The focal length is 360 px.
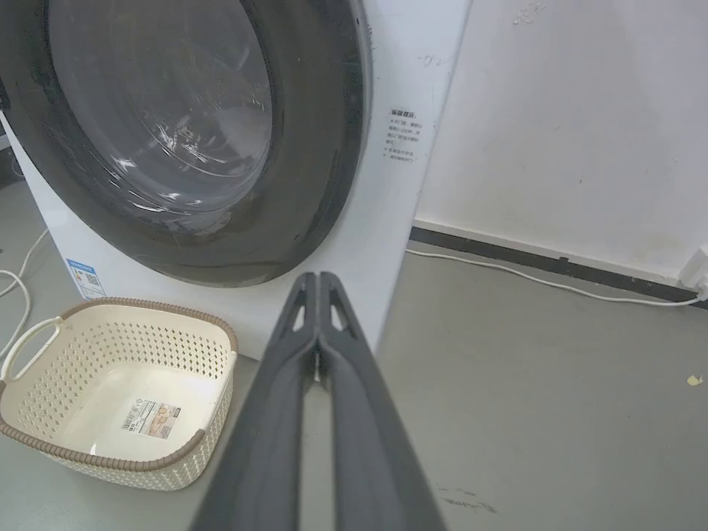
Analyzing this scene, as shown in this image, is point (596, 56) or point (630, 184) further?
point (630, 184)

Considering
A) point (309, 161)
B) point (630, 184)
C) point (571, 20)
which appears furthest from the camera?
point (630, 184)

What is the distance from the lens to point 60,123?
0.414 m

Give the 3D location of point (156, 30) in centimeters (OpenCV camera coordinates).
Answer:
(-21.7, -26.1, 36.5)

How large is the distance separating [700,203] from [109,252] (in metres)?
1.187

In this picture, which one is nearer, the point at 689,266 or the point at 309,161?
the point at 309,161

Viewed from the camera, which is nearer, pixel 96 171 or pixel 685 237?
pixel 96 171

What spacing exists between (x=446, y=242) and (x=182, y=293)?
0.695 meters

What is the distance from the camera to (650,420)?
0.697 metres

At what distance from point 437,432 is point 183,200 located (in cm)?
55.1

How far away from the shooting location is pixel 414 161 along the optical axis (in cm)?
35.1

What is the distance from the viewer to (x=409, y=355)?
74.2 cm

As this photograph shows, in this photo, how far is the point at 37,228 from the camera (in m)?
0.897

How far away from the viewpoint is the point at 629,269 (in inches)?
36.51

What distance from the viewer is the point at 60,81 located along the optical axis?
15.41 inches

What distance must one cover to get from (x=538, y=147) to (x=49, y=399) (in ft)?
3.382

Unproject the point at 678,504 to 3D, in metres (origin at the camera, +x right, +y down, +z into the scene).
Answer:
(0.502, 0.368, 0.581)

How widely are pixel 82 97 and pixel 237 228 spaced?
0.915 feet

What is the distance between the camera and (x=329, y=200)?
1.098ft

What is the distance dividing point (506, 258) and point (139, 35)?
36.22 inches

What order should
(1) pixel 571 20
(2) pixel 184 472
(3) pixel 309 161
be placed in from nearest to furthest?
(3) pixel 309 161 → (2) pixel 184 472 → (1) pixel 571 20

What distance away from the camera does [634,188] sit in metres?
0.823

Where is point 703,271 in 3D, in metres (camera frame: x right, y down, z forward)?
(0.796, 0.014, 0.884)
